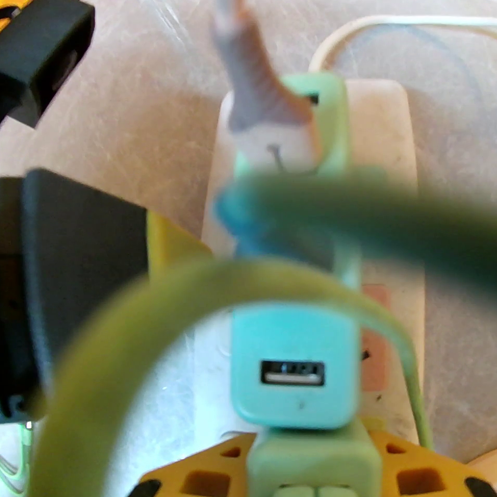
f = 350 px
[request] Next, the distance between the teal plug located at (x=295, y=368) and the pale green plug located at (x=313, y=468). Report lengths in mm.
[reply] about 23 mm
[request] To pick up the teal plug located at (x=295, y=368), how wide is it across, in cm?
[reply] about 2.8 cm
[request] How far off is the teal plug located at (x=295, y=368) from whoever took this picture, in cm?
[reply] about 7.4 cm
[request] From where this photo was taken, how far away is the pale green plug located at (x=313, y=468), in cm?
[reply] about 5.9 cm
